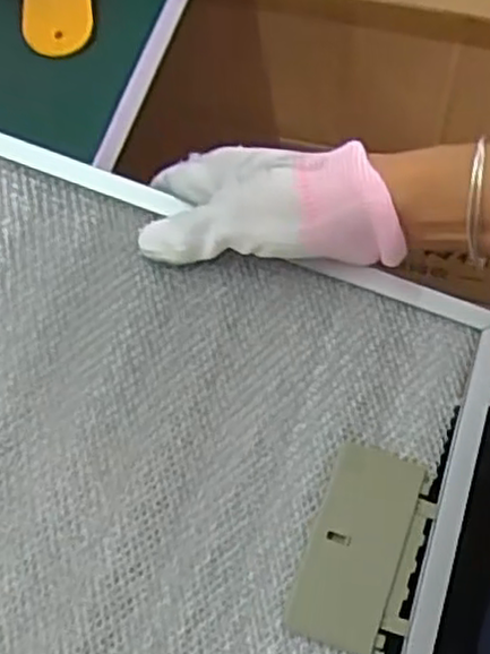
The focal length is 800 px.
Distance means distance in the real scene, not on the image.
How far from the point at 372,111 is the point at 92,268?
12.99 inches

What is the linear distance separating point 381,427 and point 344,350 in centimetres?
4.1

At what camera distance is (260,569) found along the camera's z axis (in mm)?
343

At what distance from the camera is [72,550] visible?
34.0 cm

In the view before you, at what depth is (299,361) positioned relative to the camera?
1.230 ft

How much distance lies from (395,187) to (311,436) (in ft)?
0.39

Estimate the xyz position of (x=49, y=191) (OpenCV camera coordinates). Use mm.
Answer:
(-94, -65, 398)

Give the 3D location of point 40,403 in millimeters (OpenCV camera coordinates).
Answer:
(-90, 34, 361)

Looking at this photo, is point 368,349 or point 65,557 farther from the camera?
point 368,349

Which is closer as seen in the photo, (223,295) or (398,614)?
(398,614)

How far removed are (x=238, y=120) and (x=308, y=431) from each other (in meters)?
0.38

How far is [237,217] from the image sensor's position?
35.2 cm

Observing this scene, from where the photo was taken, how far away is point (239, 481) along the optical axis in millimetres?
356

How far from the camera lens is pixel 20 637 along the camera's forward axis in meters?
0.33

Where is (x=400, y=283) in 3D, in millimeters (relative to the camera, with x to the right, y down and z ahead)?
(75, -21, 381)

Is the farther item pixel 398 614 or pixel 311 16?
pixel 311 16

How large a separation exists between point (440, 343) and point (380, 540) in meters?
0.10

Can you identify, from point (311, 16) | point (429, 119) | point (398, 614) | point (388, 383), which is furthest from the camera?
point (429, 119)

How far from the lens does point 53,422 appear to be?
359 millimetres

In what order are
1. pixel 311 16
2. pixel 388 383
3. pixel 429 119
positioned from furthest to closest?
pixel 429 119 → pixel 311 16 → pixel 388 383

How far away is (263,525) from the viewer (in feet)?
1.15

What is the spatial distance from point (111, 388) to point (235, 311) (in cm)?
6.8

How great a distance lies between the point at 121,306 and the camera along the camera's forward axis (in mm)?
382
